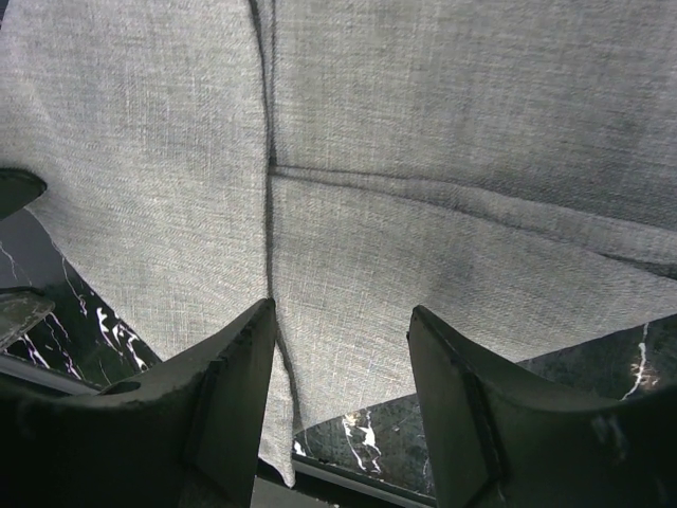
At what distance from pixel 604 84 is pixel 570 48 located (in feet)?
0.04

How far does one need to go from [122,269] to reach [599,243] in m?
0.20

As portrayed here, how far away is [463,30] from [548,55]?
0.079 ft

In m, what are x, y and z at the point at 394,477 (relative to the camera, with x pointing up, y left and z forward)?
(-0.128, -0.030, 0.239)

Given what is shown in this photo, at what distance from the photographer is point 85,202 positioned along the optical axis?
0.619 feet

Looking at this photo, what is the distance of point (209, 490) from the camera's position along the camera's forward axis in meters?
0.08

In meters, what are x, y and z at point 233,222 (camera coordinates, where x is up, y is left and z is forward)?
(0.015, 0.045, 0.170)

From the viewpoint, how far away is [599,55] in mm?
109

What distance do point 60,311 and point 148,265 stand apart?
13.7 centimetres

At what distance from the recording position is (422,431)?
0.21 m

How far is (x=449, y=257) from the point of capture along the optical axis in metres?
0.14

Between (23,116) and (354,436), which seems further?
(354,436)

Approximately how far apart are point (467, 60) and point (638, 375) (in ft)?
0.42

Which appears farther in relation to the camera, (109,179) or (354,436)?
(354,436)

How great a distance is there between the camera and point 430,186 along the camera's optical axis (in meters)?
0.14

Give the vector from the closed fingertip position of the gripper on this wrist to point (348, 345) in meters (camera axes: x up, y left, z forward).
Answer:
(-0.018, -0.004, 0.029)

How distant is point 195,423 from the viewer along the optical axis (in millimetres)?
73

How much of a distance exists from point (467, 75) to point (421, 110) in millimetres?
17

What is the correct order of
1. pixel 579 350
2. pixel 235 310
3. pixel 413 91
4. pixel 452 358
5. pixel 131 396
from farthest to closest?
pixel 235 310, pixel 579 350, pixel 413 91, pixel 452 358, pixel 131 396

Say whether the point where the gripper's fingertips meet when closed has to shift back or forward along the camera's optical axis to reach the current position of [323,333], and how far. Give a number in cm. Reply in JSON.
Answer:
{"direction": "forward", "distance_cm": 3.1}

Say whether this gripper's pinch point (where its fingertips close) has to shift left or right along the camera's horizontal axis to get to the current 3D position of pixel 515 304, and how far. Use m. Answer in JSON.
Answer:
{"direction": "right", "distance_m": 0.058}

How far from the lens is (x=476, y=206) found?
13.2cm

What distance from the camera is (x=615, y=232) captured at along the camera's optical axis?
0.11 m

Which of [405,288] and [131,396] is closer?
[131,396]

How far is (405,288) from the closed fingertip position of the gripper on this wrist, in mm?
28

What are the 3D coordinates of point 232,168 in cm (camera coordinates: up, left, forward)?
(3.5, 4.3, 16.2)

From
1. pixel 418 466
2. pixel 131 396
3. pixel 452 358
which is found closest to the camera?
pixel 131 396
